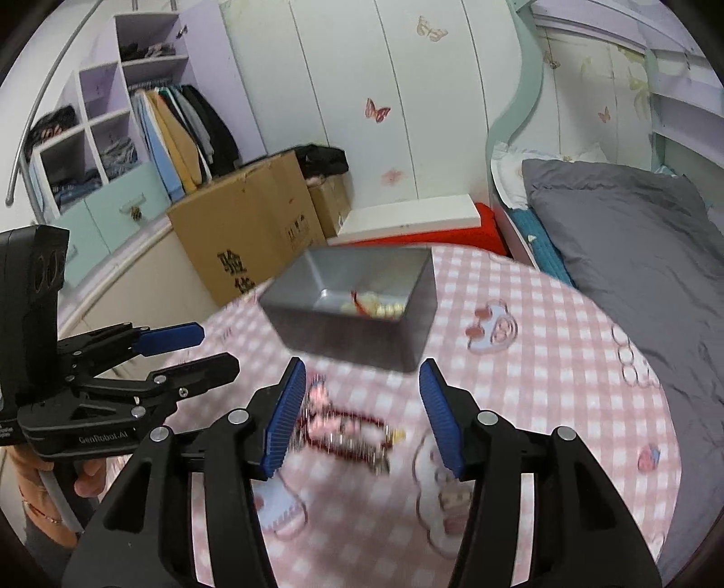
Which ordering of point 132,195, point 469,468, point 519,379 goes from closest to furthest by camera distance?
1. point 469,468
2. point 519,379
3. point 132,195

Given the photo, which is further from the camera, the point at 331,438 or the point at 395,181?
the point at 395,181

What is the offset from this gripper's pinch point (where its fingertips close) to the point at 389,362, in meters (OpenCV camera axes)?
(0.022, 0.019, 0.091)

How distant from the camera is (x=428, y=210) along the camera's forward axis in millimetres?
1222

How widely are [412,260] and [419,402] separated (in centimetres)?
12.8

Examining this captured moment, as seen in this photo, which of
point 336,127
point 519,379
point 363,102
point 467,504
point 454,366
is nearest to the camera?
point 467,504

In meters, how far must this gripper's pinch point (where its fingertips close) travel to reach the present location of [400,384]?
0.100

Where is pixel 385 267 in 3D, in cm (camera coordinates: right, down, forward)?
(2.5, -2.7, 27.7)

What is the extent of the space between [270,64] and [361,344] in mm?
1475

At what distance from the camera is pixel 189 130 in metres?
0.917

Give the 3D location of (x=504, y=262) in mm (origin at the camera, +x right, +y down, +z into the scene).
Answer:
(172, -39, 303)

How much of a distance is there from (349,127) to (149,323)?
120.7 cm

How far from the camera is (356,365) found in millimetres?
243

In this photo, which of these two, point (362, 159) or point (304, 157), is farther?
point (362, 159)

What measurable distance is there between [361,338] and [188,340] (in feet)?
0.441

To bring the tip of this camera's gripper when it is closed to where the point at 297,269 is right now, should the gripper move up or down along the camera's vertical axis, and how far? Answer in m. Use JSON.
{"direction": "up", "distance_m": 0.063}

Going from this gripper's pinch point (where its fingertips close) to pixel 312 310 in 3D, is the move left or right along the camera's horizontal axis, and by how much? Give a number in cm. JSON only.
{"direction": "left", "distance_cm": 3.8}

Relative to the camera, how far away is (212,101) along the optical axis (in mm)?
1047

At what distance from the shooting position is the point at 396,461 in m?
0.167

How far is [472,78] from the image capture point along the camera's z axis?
2.971 ft

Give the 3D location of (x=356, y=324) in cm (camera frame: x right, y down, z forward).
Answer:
(-0.3, 2.2, 20.4)

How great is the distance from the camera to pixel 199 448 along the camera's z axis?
2.52 inches

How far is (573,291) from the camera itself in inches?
9.37

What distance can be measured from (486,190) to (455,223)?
14.78 inches

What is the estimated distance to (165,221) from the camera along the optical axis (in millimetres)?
918

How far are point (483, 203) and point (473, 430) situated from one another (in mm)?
1461

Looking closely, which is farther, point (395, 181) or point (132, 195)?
point (395, 181)
